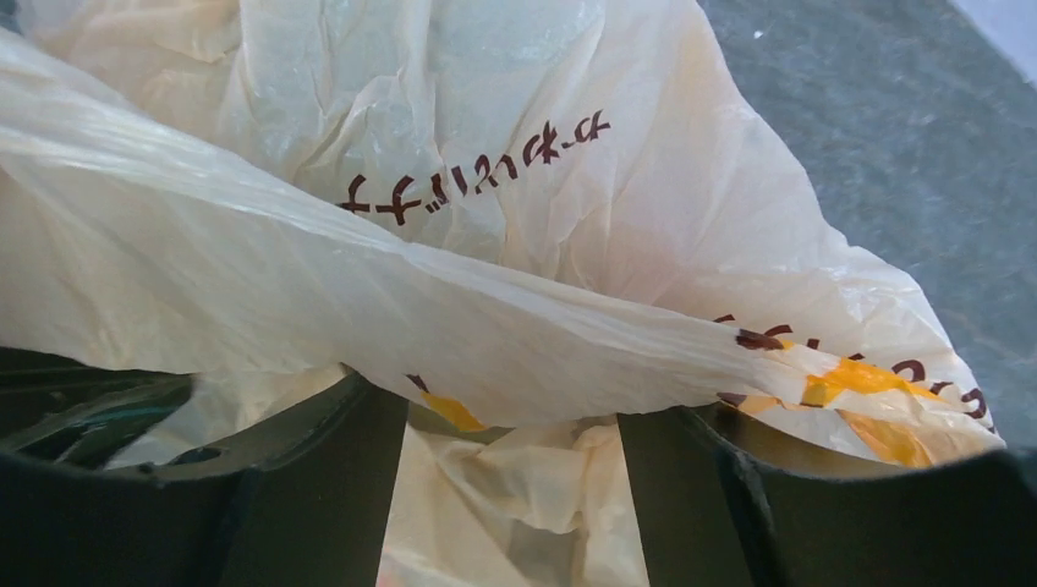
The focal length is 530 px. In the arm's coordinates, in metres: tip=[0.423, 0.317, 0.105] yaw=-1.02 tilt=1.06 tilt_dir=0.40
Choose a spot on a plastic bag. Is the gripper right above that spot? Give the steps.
Plastic bag: pixel (218, 275)
Going straight down, the gripper lands at: (511, 356)
Error right in the image ≈ -0.069 m
Error up in the image ≈ 0.014 m
Image right, in the arm's axes = (cos(yaw), sin(yaw)) = (cos(-1.02), sin(-1.02)) = (0.523, -0.852)
Image up, in the arm's axes = (-sin(yaw), cos(yaw)) = (0.852, 0.523)
Move = error right × image right + error up × image up = -0.069 × (0.523, -0.852) + 0.014 × (0.852, 0.523) = (-0.024, 0.066) m
Target = tip + move = (0.423, 0.317) + (-0.024, 0.066) = (0.399, 0.383) m
Distance to move = √((-0.024)² + 0.066²) = 0.070 m
Lined up (within 0.02 m)? 0.070 ≥ 0.02, so no
